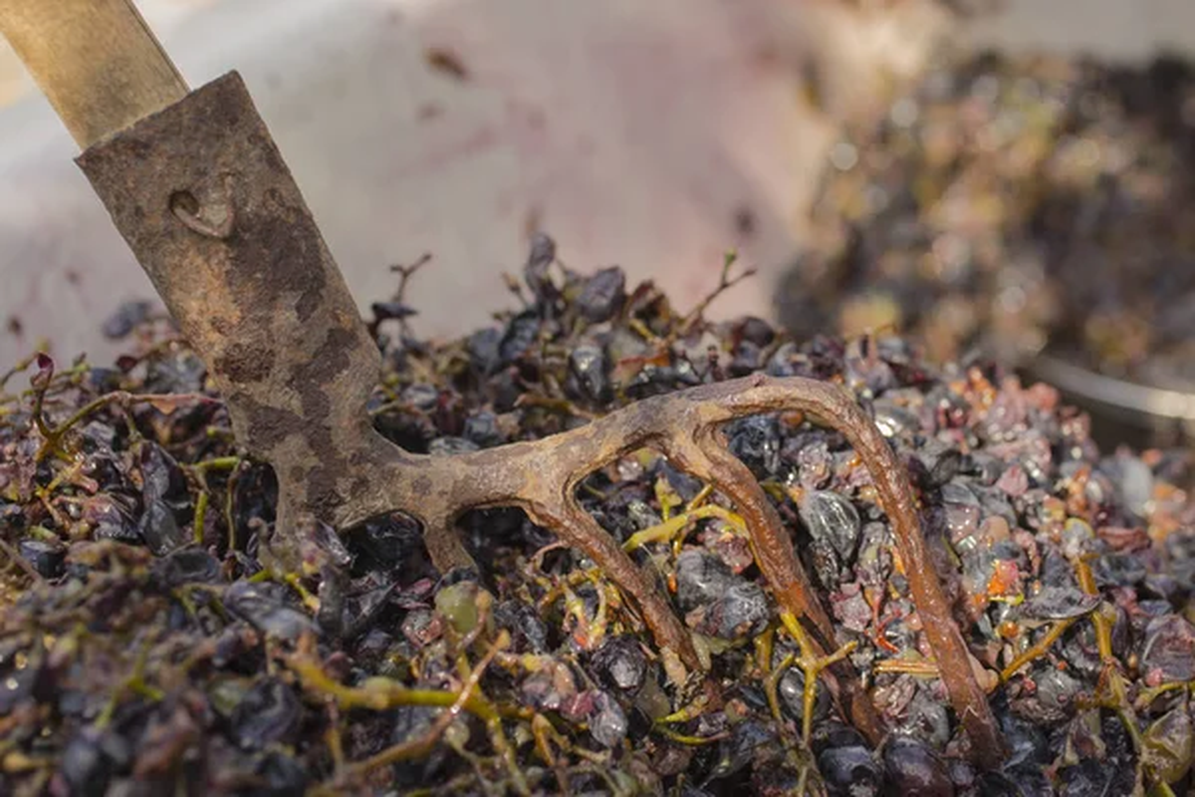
Measured end to end, the dark purple grape @ [267, 608] is approximately 0.02 metres.
From where the picture was taken, the dark purple grape @ [267, 608] is about 0.31 metres away.
Measured point to point, the curved tine @ [923, 582] and the dark purple grape @ [267, 608] are 0.13 metres apart.
